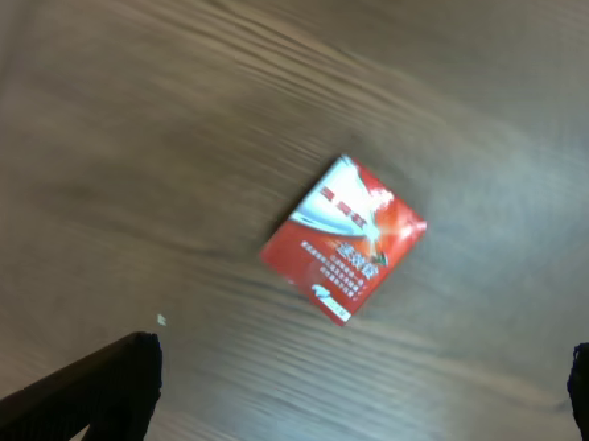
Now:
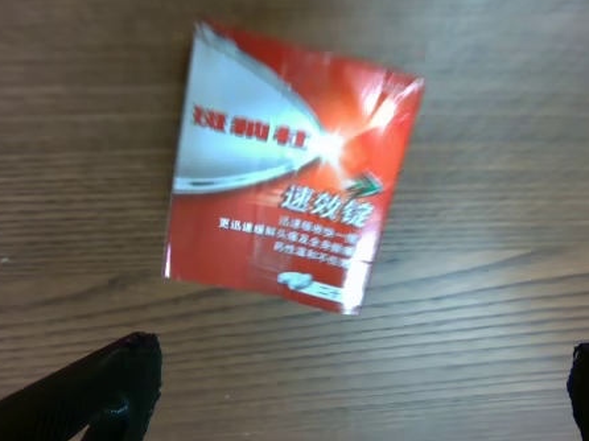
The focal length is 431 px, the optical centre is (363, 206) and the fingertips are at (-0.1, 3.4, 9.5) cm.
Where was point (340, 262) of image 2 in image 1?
[348, 292]
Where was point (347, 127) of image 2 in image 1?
[386, 228]
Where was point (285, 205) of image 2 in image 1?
[338, 250]
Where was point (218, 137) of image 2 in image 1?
[326, 203]
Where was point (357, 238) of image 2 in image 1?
[363, 283]
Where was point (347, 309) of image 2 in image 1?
[339, 321]
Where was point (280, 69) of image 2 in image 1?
[370, 189]
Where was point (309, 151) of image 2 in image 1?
[363, 230]
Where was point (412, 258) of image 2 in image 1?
[381, 320]
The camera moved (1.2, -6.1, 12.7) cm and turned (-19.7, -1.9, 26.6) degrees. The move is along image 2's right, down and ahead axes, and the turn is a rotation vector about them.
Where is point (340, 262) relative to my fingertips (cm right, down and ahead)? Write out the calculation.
Match in image 1: (348, 292)
Lens distortion: small
Without the rotation = (348, 292) rotated by (19.7, 1.9, -26.6) degrees = (368, 142)
Parallax in y = 142 - 262 = -120 px
Pixels from centre = 142 - 206 = -64 px
Depth = (focal length · move down - pixels from centre · move ahead) / parallax = (431 · (-6.1) - (-64) · 12.7) / (-120) = (-2629.1 - (-812.8)) / (-120) = -1816.3 / (-120) = 15.1 cm
Right of the camera = (x - centre x) · depth / focal length = (340 - 363) · 15.1 / 431 = -0.8 cm
Down from the camera = (y - centre y) · depth / focal length = (262 - 206) · 15.1 / 431 = 2.0 cm
Offset = (right, down, depth) - fingertips = (-0.8, 2.0, 15.1) - (-0.1, 3.4, 9.5) = (-0.7, -1.4, 5.6) cm
Between the fingers? no
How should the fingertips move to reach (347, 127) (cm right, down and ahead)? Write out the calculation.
Match in image 1: (386, 228)
Lens distortion: small
Without the rotation = (386, 228) rotated by (19.7, 1.9, -26.6) degrees = (374, 64)
Parallax in y = 64 - 127 = -63 px
Pixels from centre = 64 - 206 = -142 px
Depth = (focal length · move down - pixels from centre · move ahead) / parallax = (431 · (-6.1) - (-142) · 12.7) / (-63) = (-2629.1 - (-1803.4)) / (-63) = -825.7 / (-63) = 13.1 cm
Right of the camera = (x - centre x) · depth / focal length = (347 - 363) · 13.1 / 431 = -0.5 cm
Down from the camera = (y - centre y) · depth / focal length = (127 - 206) · 13.1 / 431 = -2.4 cm
Offset = (right, down, depth) - fingertips = (-0.5, -2.4, 13.1) - (-0.1, 3.4, 9.5) = (-0.4, -5.8, 3.6) cm
Between the fingers? no
